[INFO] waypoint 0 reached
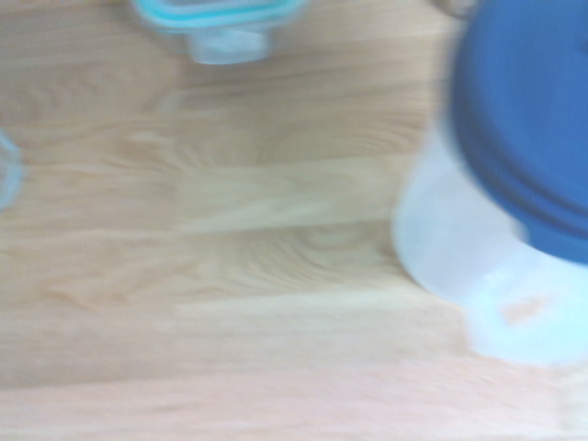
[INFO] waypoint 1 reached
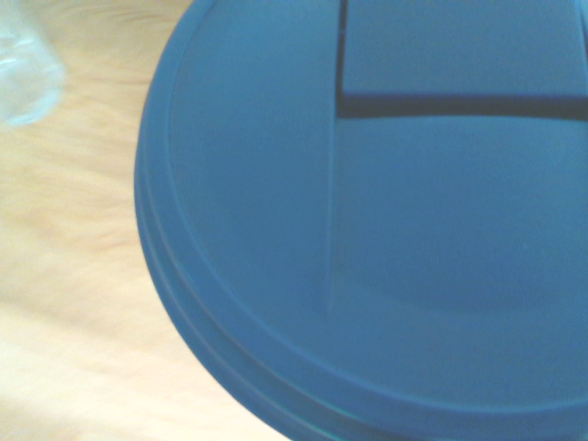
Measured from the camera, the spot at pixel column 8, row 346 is 396 mm away.
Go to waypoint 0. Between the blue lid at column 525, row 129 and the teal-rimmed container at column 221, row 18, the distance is 252 mm.
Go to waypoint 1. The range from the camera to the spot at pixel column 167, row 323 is 399 mm.
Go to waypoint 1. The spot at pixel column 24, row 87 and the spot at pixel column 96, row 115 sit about 61 mm from each other.
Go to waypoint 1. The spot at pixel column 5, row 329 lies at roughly 399 mm from the camera.
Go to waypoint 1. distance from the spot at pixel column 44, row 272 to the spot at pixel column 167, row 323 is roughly 98 mm
